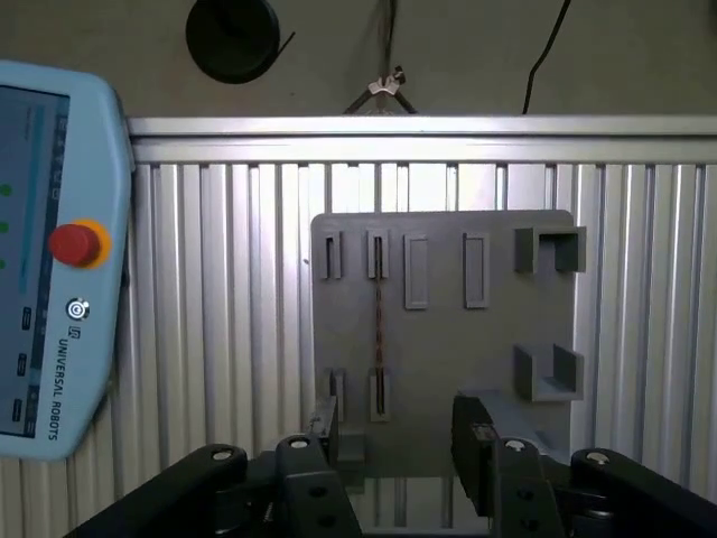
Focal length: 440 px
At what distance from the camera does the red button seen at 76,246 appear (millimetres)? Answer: about 307 millimetres
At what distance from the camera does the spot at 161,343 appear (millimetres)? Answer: about 365 millimetres
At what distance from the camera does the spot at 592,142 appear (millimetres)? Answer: about 351 millimetres
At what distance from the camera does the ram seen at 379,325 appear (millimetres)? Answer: about 351 millimetres
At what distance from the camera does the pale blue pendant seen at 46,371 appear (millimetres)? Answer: about 332 millimetres
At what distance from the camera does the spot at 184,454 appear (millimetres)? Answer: about 367 millimetres
